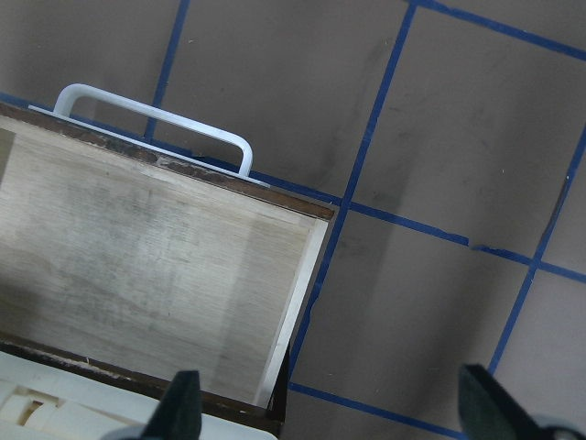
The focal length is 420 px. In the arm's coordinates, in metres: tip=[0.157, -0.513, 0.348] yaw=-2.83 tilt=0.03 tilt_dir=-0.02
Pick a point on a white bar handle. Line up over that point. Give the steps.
White bar handle: at (71, 92)
Spot straight below the gripper: (313, 244)
Offset right in the image ≈ -0.199 m
Offset up in the image ≈ 0.150 m
Image right, in the arm's axes = (cos(yaw), sin(yaw)) = (cos(-2.83), sin(-2.83)) = (-0.952, -0.307)
Image up, in the arm's axes = (-sin(yaw), cos(yaw)) = (0.307, -0.952)
Move = offset right × image right + offset up × image up = -0.199 × (-0.952, -0.307) + 0.150 × (0.307, -0.952) = (0.235, -0.082) m
New position = tip + move = (0.157, -0.513) + (0.235, -0.082) = (0.392, -0.595) m
Distance to move = √(0.235² + (-0.082)²) = 0.249 m
Lined up before the move (within 0.02 m)? 0.249 ≥ 0.02, so no
